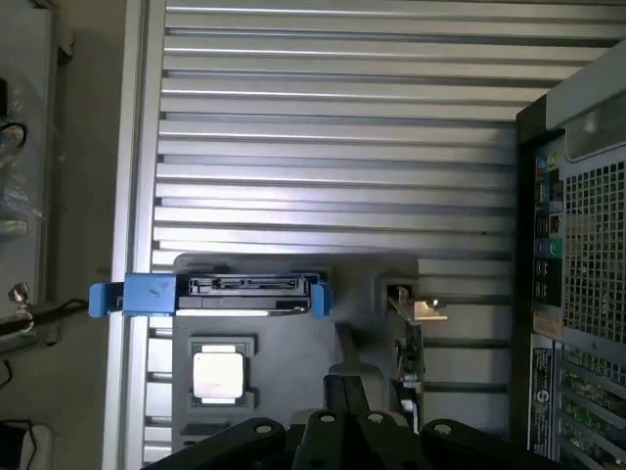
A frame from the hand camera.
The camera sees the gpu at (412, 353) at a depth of 278mm.
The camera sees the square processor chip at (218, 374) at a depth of 322mm.
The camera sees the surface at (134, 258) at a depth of 355mm.
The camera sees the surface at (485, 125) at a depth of 352mm.
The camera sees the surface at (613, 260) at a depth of 238mm.
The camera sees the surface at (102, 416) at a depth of 1171mm.
